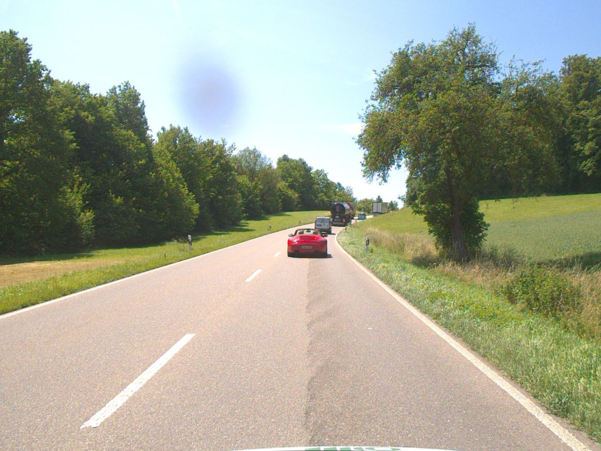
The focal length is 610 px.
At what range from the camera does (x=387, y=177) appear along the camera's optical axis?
31977 mm

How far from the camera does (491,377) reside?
6.04 m

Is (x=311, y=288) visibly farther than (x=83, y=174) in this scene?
No

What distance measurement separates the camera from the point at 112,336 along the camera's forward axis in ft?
27.7

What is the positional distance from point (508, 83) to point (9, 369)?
84.1 ft

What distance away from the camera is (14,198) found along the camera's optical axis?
5416 cm

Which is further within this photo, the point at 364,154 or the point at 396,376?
the point at 364,154

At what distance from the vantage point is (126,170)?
74.0m

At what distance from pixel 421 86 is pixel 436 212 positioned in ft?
18.8

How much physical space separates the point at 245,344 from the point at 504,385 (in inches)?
133

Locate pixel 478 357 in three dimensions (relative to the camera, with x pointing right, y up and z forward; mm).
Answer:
(2059, -1455, 6958)

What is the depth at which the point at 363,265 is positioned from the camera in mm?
22604

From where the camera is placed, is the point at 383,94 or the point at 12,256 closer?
the point at 383,94

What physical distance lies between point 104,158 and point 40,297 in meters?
67.4

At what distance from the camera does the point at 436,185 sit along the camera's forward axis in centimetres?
2935

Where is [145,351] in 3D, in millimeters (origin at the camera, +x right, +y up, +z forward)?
(-1885, -1469, 7481)

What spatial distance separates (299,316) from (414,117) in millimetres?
17433

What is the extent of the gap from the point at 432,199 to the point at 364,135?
442cm

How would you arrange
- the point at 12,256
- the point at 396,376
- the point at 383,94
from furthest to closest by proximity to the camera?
the point at 12,256 > the point at 383,94 > the point at 396,376

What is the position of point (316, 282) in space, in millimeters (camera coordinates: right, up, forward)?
(432, -1439, 15970)

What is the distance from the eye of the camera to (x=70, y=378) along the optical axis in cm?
615

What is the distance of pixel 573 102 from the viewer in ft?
91.7

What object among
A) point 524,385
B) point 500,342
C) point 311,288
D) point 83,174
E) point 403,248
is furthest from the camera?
point 83,174
